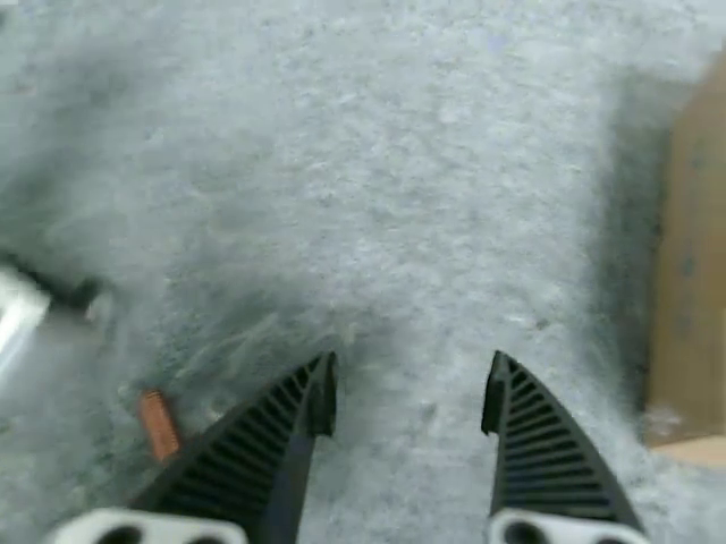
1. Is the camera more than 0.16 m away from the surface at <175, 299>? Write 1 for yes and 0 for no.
1
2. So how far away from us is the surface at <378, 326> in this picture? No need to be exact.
0.20 m
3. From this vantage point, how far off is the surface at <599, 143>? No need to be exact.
0.23 m
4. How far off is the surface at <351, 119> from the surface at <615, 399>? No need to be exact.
0.16 m
